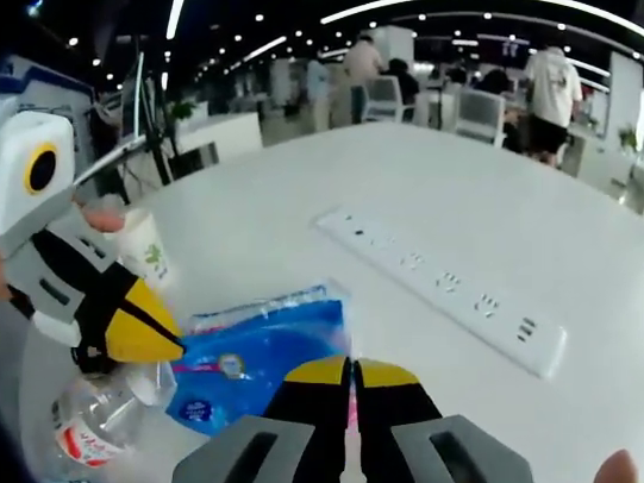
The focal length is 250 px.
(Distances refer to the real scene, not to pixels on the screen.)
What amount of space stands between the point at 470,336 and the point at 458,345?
13mm

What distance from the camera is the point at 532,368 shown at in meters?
0.12

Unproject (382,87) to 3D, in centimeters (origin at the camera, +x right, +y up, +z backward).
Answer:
(58.5, 160.7, -221.5)

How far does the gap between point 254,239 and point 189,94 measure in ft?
14.27

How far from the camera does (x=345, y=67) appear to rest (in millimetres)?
2876

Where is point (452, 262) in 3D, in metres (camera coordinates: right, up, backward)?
(0.127, -0.020, -0.222)

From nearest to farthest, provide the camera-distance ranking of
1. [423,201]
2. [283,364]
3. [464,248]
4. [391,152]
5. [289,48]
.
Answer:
[283,364], [464,248], [423,201], [391,152], [289,48]

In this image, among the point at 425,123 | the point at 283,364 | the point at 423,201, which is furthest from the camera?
the point at 425,123

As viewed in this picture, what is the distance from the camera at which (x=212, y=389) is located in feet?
0.41

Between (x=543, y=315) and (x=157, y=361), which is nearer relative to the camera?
(x=157, y=361)

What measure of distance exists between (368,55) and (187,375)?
3.58 metres

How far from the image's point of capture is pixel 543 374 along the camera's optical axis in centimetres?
10.9

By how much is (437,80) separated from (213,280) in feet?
11.34

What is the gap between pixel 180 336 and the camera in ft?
0.43

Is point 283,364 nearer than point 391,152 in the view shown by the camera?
Yes

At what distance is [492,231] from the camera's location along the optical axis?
0.25 meters

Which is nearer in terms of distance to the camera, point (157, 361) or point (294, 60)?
point (157, 361)

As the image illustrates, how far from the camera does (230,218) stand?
35.1cm

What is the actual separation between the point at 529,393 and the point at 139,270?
1.162 feet

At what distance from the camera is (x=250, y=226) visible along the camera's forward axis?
12.71 inches

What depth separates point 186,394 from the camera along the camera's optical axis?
123 mm

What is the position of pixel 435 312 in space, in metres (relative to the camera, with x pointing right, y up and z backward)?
(0.088, -0.056, -0.179)

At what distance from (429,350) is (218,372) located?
142mm
